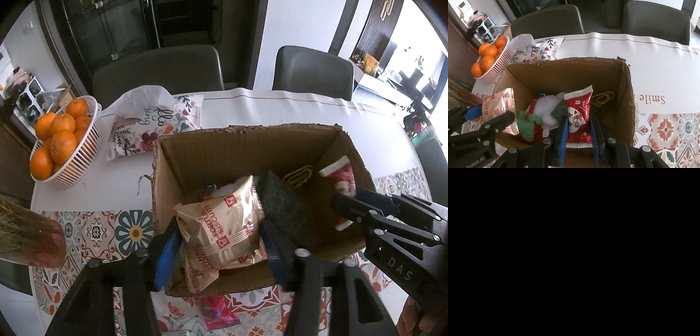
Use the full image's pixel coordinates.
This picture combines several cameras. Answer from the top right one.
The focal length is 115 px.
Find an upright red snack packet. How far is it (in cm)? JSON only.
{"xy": [578, 112], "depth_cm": 11.2}
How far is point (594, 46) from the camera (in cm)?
37.8
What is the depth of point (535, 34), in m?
0.468
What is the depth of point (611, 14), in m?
1.228
